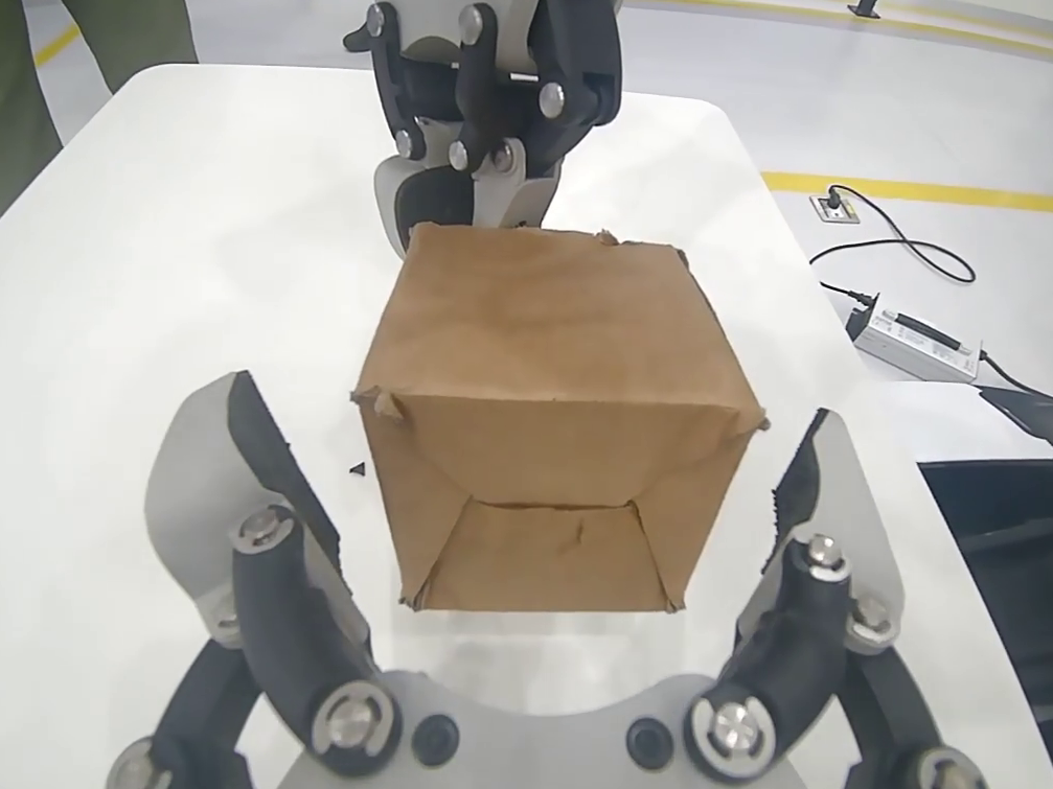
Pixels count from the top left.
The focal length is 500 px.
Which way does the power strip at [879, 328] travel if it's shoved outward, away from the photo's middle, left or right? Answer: right
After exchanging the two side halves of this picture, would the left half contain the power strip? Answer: yes
